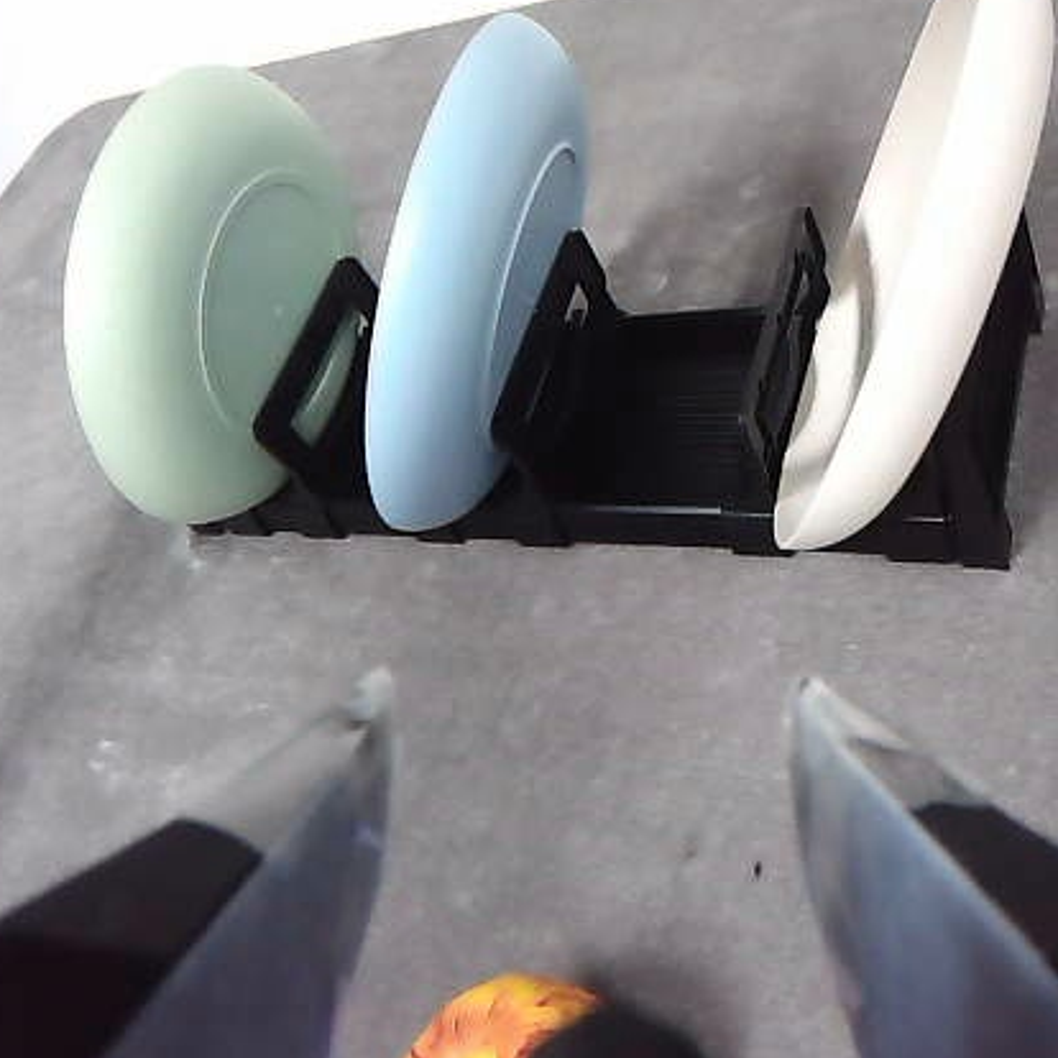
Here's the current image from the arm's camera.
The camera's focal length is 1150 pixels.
Is the blue plate located at 491,200 or the green plate located at 213,218 the nearer one?
a) the blue plate b) the green plate
Answer: a
What does the green plate located at 213,218 measure lengthwise?
a) 19.7 in b) 12.0 in c) 7.3 in
Answer: c
